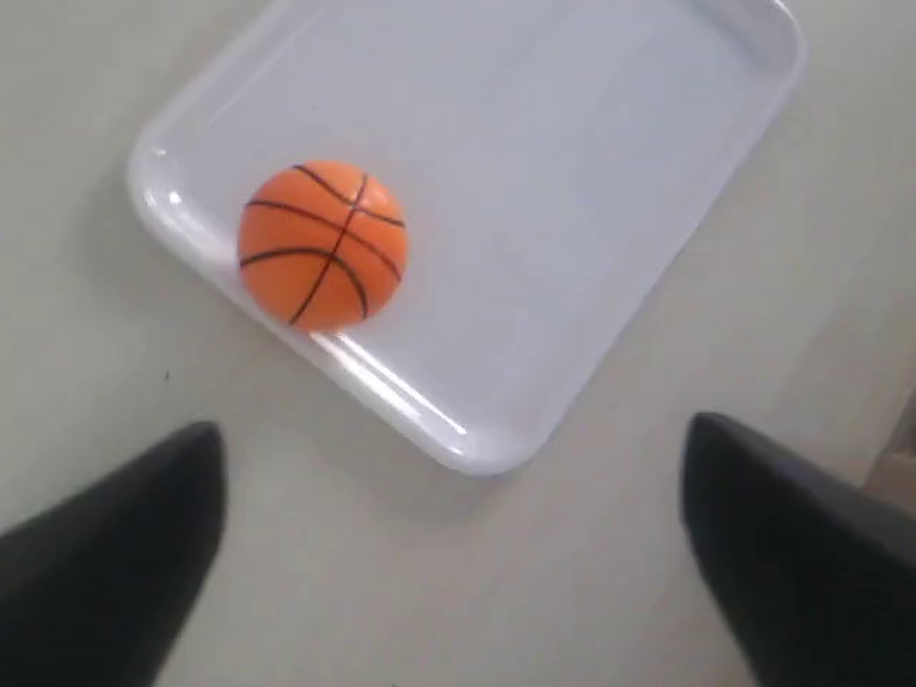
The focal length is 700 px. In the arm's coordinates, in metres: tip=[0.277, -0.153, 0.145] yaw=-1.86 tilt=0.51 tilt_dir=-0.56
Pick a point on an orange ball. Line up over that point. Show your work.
Orange ball: pixel (322, 245)
Going straight down, the gripper lands at: (398, 445)
Offset right in the picture: about -0.030 m
Offset up in the picture: about 0.068 m
Picture right, in the arm's axes = (cos(yaw), sin(yaw)) = (cos(-1.86), sin(-1.86)) = (-0.285, -0.958)
Picture up, in the arm's axes = (-sin(yaw), cos(yaw)) = (0.958, -0.285)
Move = offset right * picture right + offset up * picture up = -0.030 * (-0.285, -0.958) + 0.068 * (0.958, -0.285) = (0.074, 0.009) m
Target = tip + move = (0.277, -0.153) + (0.074, 0.009) = (0.351, -0.144) m
Distance to move = sqrt(0.074^2 + 0.009^2) = 0.075 m
Lined up to begin with (within 0.02 m)? 0.075 >= 0.02, so no
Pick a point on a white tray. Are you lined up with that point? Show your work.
White tray: pixel (601, 172)
Going straight down, the gripper lands at: (398, 445)
Offset right in the picture: about 0.087 m
Offset up in the picture: about 0.117 m
Picture right, in the arm's axes = (cos(yaw), sin(yaw)) = (cos(-1.86), sin(-1.86)) = (-0.285, -0.958)
Picture up, in the arm's axes = (-sin(yaw), cos(yaw)) = (0.958, -0.285)
Move = offset right * picture right + offset up * picture up = 0.087 * (-0.285, -0.958) + 0.117 * (0.958, -0.285) = (0.087, -0.117) m
Target = tip + move = (0.277, -0.153) + (0.087, -0.117) = (0.364, -0.270) m
Distance to move = sqrt(0.087^2 + (-0.117)^2) = 0.146 m
Lined up (within 0.02 m)? 0.146 >= 0.02, so no
